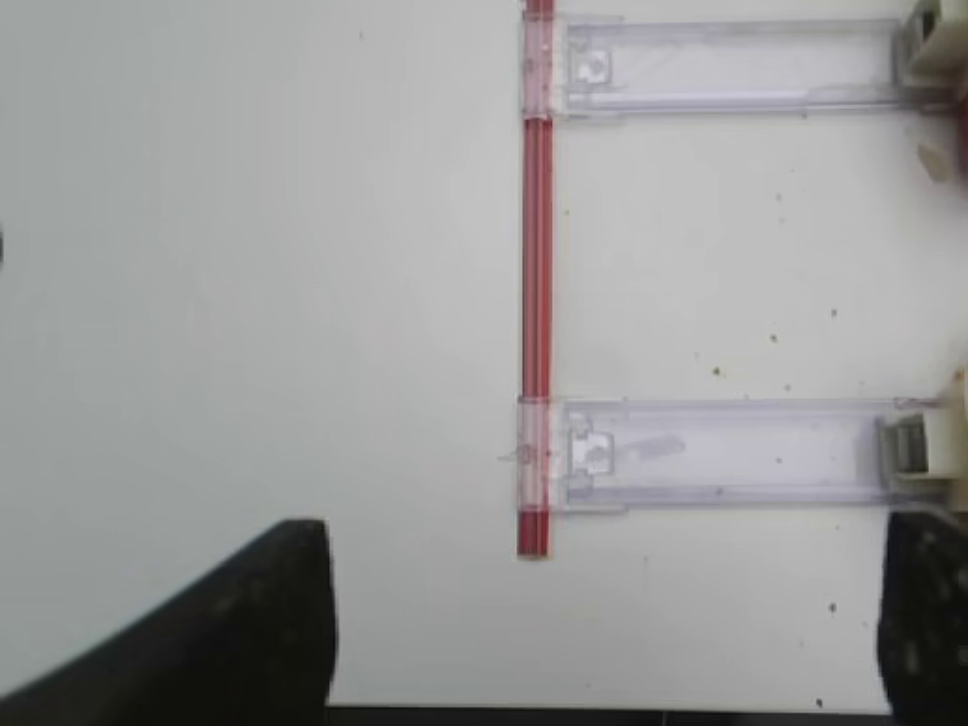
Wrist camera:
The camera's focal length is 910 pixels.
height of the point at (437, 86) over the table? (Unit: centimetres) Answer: Approximately 0.0 cm
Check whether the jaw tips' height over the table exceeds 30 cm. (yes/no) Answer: No
